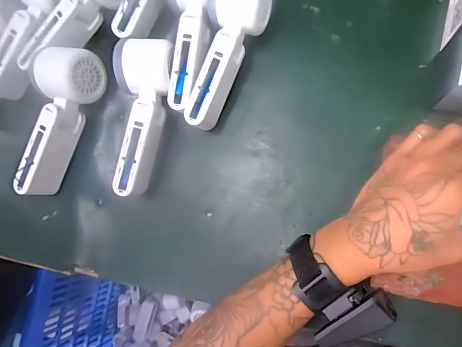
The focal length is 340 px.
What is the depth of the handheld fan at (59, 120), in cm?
38.4
